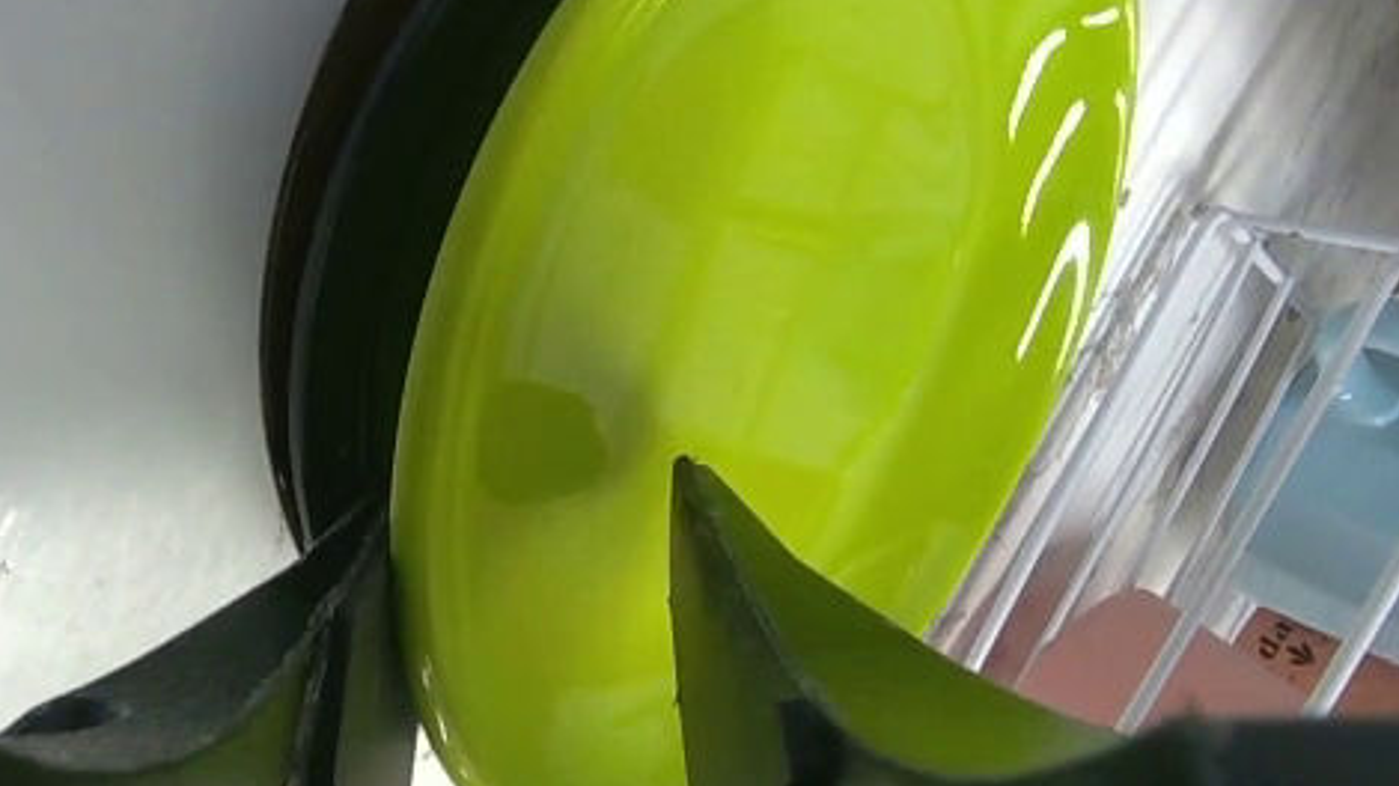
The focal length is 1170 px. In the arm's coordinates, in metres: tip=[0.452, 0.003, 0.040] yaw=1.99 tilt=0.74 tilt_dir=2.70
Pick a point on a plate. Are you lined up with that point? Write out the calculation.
Plate: pixel (790, 203)
Spot straight below the gripper: (546, 495)
Gap right in the picture ≈ 0.048 m
Gap up in the picture ≈ 0.028 m
Picture right, in the arm's axes = (cos(yaw), sin(yaw)) = (cos(1.99), sin(1.99)) = (-0.407, 0.913)
Picture up, in the arm's axes = (-sin(yaw), cos(yaw)) = (-0.913, -0.407)
Move = gap right × picture right + gap up × picture up = 0.048 × (-0.407, 0.913) + 0.028 × (-0.913, -0.407) = (-0.045, 0.032) m
Target = tip + move = (0.452, 0.003) + (-0.045, 0.032) = (0.407, 0.035) m
Distance to move = √((-0.045)² + 0.032²) = 0.055 m
Lined up (within 0.02 m)? 0.055 ≥ 0.02, so no
